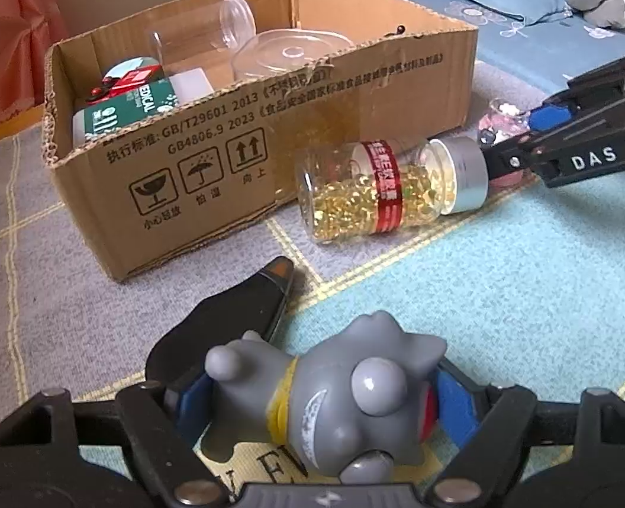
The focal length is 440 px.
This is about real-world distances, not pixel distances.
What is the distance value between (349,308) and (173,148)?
4.13 inches

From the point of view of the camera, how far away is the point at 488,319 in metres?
0.187

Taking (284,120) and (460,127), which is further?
(460,127)

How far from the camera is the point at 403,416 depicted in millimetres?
115

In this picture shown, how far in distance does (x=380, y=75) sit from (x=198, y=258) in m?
0.135

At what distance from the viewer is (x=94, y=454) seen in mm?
144

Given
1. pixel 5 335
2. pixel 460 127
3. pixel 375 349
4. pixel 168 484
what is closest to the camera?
pixel 168 484

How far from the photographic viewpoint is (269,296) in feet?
0.615

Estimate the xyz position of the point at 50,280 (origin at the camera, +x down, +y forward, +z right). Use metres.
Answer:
(0.014, 0.215, -0.146)

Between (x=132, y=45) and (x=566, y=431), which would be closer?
(x=566, y=431)

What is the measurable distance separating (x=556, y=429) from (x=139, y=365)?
6.44 inches

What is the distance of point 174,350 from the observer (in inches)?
6.71

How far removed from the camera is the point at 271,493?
0.058 m

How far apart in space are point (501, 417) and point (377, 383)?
3.7 centimetres

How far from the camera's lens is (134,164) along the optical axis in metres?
0.175

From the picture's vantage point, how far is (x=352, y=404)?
4.42 inches

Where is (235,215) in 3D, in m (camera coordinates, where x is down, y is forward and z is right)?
(-0.020, 0.225, -0.040)

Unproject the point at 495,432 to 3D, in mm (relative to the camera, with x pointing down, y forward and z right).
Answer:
(34, 73, 34)

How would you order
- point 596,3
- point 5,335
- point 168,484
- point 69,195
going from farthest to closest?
1. point 596,3
2. point 5,335
3. point 69,195
4. point 168,484

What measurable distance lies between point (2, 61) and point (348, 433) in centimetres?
88.8

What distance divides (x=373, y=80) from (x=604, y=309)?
0.168 m

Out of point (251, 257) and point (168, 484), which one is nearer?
point (168, 484)

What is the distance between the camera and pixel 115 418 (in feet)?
0.273
